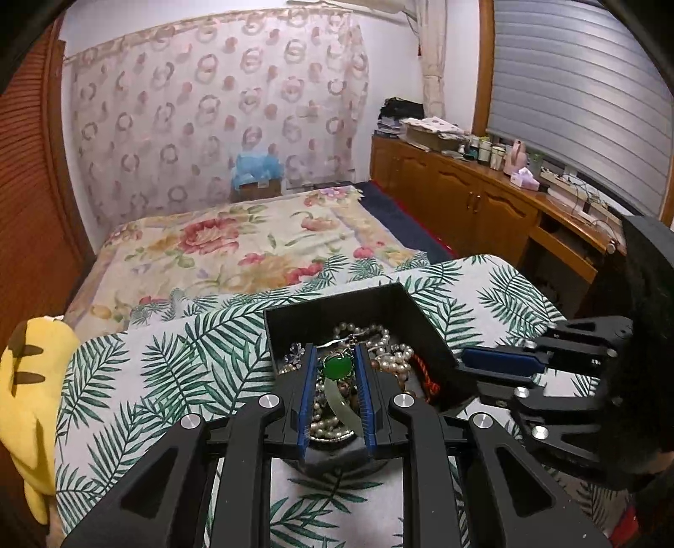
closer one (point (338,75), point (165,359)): point (165,359)
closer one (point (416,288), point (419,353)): point (419,353)
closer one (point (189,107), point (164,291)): point (164,291)
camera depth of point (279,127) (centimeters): 165.4
